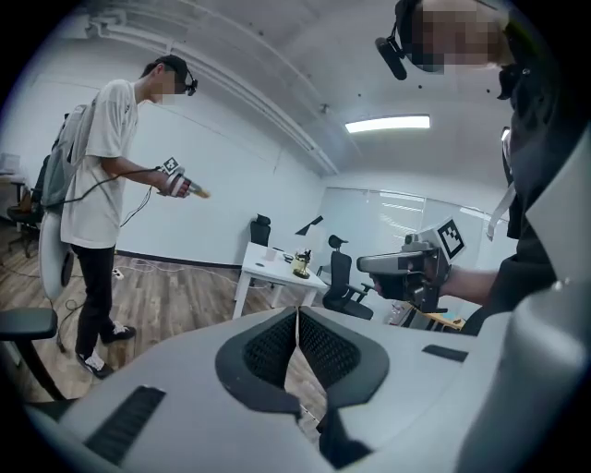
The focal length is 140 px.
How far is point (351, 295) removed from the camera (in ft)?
4.422

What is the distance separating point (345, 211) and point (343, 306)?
7.368 ft

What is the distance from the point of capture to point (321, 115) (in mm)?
2266

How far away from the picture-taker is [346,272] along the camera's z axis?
1.826 meters

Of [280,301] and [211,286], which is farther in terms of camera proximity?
[280,301]

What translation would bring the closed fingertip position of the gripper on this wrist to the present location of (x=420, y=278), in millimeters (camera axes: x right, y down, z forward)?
(191, 8, 69)

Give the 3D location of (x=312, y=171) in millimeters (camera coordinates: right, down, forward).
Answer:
(411, -1803, 3412)

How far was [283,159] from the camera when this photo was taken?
9.084ft

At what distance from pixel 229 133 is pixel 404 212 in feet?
11.226

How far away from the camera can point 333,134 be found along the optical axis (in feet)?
8.735

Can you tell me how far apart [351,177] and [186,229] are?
11.707 feet

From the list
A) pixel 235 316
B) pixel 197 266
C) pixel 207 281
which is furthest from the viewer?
pixel 197 266

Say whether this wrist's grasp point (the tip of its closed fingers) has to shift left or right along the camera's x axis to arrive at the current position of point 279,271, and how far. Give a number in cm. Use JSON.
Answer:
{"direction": "left", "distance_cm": 13.3}

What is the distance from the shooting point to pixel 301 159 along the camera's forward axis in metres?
3.093

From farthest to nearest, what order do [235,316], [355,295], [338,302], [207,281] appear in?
1. [355,295]
2. [207,281]
3. [338,302]
4. [235,316]

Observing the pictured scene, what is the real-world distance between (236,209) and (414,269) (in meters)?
2.646

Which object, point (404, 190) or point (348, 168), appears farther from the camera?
point (348, 168)

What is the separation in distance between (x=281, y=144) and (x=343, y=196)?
1825 mm

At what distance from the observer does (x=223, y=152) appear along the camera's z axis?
6.474ft

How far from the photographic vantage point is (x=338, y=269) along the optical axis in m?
1.701

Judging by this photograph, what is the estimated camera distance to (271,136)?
96.14 inches

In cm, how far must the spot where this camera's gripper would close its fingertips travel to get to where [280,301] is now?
217.2

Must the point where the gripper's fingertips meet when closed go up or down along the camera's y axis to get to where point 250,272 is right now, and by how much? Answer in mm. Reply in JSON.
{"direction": "down", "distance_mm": 154}

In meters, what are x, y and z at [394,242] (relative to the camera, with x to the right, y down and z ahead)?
(1.779, 0.034, 2.248)

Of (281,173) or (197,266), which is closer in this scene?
(197,266)

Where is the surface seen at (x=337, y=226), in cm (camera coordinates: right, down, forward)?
(92.9, -31.5, 311.5)

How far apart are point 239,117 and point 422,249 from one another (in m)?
3.084
